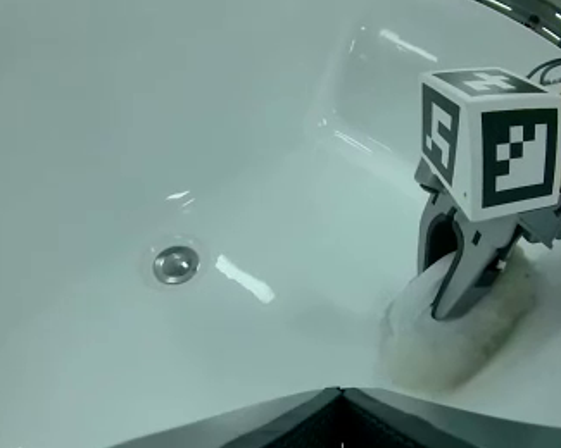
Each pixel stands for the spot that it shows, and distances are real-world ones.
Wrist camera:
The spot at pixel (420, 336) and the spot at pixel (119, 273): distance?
approx. 40.4 centimeters
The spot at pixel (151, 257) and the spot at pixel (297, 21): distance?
approx. 51.7 centimeters
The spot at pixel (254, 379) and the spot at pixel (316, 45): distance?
approx. 66.3 centimeters
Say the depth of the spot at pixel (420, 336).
approx. 19.2 centimeters
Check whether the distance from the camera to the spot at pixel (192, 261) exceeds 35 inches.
no
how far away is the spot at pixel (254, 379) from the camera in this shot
approx. 28.8 centimeters
